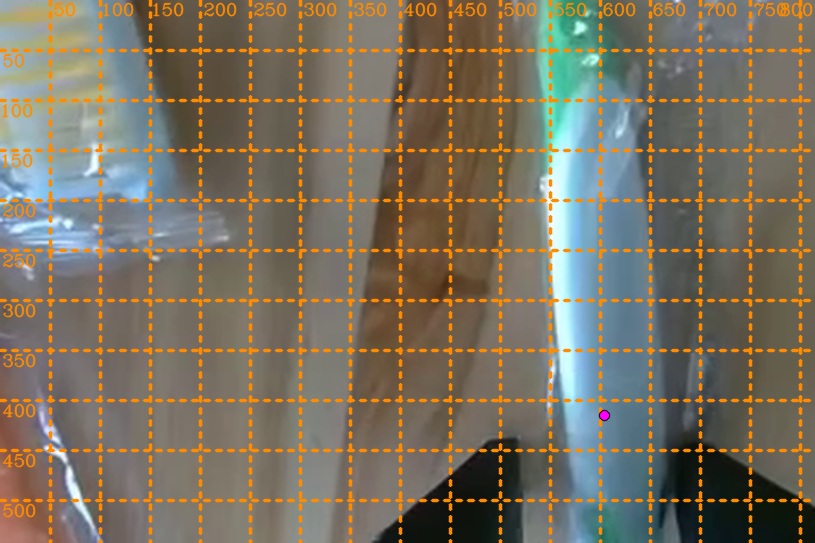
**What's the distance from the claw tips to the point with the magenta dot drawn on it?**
18 mm.

